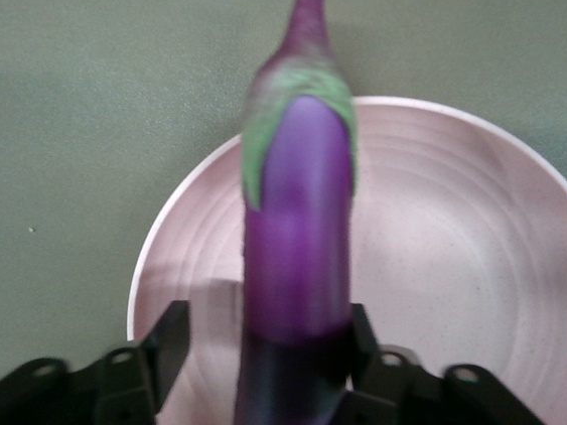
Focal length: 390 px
Q: Do I correct left or right to get aligned with the pale pink plate seen at (481, 259)?
A: Right.
Q: From this vantage point, how far off is the pale pink plate seen at (481, 259) (metres)?
A: 0.170 m.
Q: Using the camera on the wrist, should the hand be nudged up or down to point right at the pale pink plate seen at (481, 259)?
A: Up.
